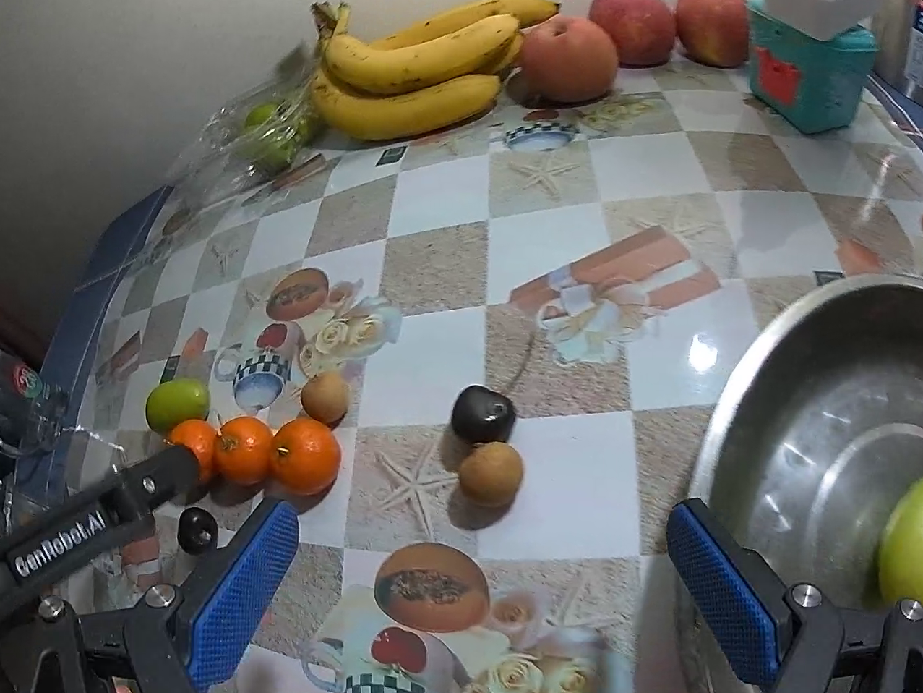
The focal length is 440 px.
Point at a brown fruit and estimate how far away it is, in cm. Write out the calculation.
Pixel: (491, 473)
Endpoints: (477, 501), (506, 443)
Size in the image = sqrt((506 - 477)**2 + (501 - 443)**2) = 65 px
Physical size ~ 2.6 cm
Distance = focal length * physical size / size in the image = 440 * 2.6 / 65 = 17.6 cm
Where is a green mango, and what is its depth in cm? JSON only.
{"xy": [174, 401], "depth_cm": 23.3}
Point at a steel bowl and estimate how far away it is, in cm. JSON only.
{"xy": [852, 434], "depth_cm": 14.4}
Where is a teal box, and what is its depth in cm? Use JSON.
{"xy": [804, 75], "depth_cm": 17.7}
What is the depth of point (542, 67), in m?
0.254
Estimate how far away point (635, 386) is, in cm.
18.6
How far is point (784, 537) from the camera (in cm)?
14.0
